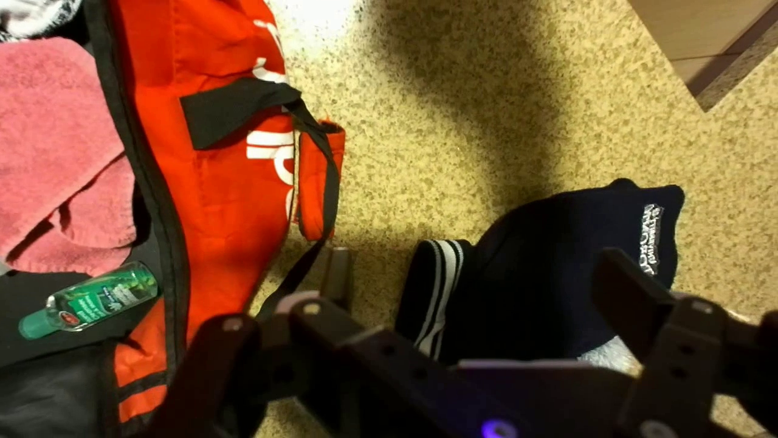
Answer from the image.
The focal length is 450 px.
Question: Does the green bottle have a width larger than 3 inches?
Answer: No.

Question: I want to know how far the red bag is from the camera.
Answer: 13.0 inches.

